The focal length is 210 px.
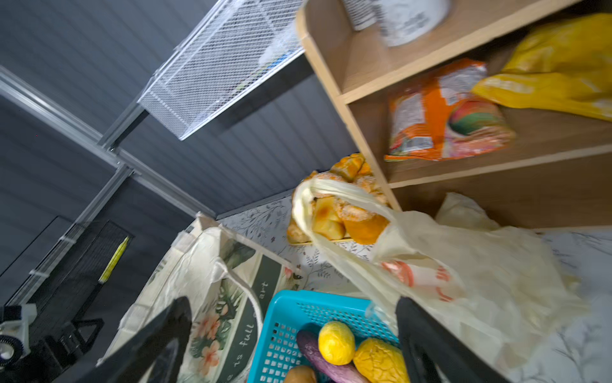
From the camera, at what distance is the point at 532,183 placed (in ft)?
1.10

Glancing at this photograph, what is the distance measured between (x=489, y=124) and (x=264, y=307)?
436 millimetres

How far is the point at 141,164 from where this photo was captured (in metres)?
0.80

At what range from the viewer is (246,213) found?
2.713 ft

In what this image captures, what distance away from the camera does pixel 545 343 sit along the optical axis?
0.743 ft

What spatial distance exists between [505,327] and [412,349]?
151 millimetres

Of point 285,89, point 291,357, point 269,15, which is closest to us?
point 269,15

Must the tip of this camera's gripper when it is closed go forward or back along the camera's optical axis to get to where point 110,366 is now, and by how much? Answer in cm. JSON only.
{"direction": "back", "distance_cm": 4.0}

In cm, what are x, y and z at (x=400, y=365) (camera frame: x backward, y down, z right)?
(-29.0, 22.5, 14.3)

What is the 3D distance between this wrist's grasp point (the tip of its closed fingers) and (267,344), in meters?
0.34

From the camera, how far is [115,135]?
664mm

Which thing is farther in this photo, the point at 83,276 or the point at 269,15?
the point at 83,276

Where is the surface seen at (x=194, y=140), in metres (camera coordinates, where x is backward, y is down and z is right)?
(-0.674, -0.135, -0.315)

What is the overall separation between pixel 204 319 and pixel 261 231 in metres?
0.39

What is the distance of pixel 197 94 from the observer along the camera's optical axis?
1.327 ft

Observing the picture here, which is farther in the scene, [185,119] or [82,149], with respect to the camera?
[82,149]

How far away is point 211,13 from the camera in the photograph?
380 mm

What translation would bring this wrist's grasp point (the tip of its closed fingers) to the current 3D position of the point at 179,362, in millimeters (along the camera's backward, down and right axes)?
(8, 16, -46)

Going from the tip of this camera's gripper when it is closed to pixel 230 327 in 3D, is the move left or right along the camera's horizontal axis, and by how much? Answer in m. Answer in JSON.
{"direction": "left", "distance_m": 0.108}

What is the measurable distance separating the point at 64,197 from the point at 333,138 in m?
0.80

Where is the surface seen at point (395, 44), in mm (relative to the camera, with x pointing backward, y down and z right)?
(-203, -126, 95)

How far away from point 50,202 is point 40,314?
0.900 feet

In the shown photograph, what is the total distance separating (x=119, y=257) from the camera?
0.58m

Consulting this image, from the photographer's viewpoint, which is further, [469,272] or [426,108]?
[426,108]

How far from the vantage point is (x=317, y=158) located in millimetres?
654

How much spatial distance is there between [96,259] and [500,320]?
898mm

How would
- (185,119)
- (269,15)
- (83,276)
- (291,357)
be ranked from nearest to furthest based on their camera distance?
(269,15), (291,357), (185,119), (83,276)
